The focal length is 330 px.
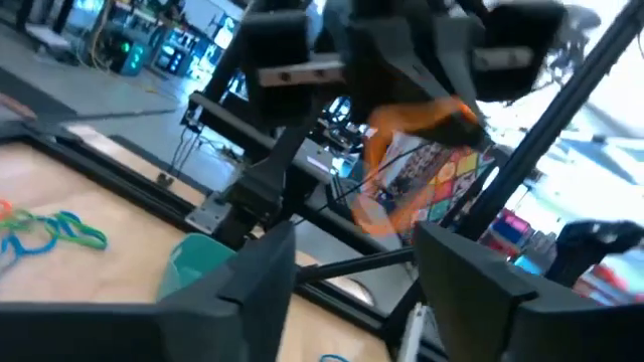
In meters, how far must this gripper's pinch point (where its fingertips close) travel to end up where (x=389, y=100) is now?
0.093

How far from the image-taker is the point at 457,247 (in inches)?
3.28

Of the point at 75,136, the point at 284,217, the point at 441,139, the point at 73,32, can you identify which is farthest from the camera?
the point at 73,32

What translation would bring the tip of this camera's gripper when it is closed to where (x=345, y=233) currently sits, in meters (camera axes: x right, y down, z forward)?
(0.051, 0.125, 0.848)

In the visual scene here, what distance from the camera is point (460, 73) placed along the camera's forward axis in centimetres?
15.5

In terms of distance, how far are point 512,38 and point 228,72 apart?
0.873 metres

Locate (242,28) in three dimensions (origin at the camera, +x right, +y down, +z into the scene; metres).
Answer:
(-0.041, -0.078, 0.162)

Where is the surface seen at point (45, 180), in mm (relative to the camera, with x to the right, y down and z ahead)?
(-412, -6, 476)

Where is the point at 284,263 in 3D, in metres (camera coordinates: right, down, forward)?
(-0.011, 0.021, 0.086)

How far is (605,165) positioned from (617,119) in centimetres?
51.2

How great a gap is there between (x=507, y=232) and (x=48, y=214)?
170.85 inches

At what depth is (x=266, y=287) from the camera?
0.071m

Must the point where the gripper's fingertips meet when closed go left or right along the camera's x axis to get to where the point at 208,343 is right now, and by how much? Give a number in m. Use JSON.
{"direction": "left", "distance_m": 0.026}

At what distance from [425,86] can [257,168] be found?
43.6cm

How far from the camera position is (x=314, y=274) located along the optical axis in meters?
0.597

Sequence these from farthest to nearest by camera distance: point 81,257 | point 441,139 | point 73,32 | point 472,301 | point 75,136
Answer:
point 73,32
point 75,136
point 81,257
point 441,139
point 472,301

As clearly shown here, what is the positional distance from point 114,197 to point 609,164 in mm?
4709

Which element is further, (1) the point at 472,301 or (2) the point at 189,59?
(2) the point at 189,59

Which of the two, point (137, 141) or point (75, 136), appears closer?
point (75, 136)

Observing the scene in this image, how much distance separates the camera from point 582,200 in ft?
12.189

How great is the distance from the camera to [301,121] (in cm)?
19.8

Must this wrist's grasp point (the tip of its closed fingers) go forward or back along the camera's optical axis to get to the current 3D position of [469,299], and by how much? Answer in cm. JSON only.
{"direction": "back", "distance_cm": 3.6}

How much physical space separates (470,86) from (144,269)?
1.484 ft

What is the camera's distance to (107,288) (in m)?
0.378

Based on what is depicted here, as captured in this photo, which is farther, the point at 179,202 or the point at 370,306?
the point at 370,306

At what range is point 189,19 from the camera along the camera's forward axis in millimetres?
3940

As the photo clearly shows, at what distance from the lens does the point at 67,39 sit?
3.605m
